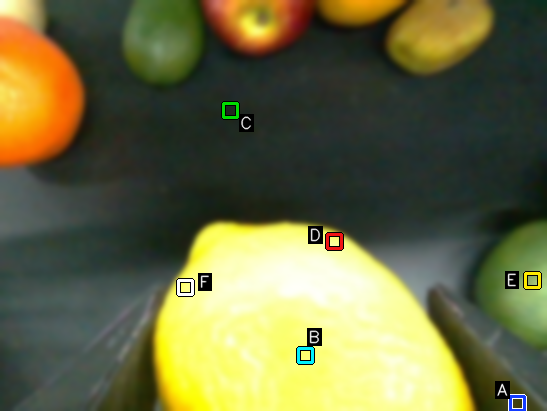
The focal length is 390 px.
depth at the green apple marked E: 214 millimetres.
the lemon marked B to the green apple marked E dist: 201 millimetres.
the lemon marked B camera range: 67 millimetres.
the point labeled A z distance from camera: 69 millimetres.
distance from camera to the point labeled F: 79 millimetres.
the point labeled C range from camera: 311 millimetres.
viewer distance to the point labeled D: 84 millimetres.
